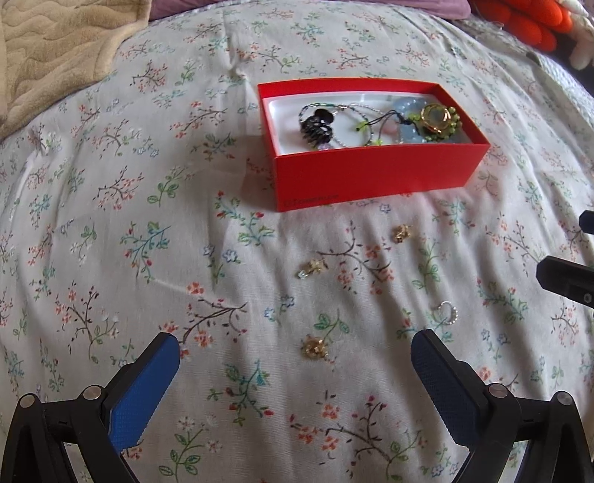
which of the surface at (351, 381) and the surface at (420, 114) does the camera see from farther away
Return JSON. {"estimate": "surface at (420, 114)"}
The surface at (392, 262) is how far from the surface at (420, 114) in millimetres? Return JSON. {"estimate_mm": 135}
In terms of depth, which comes first from the camera: the surface at (392, 262) or the surface at (166, 446)? Return JSON. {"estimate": "surface at (166, 446)"}
Could you estimate how far the surface at (147, 454) is from the camera in millimetres? Return JSON. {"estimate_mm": 118}
The surface at (408, 178): less than 100 millimetres from camera? Return JSON. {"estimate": false}
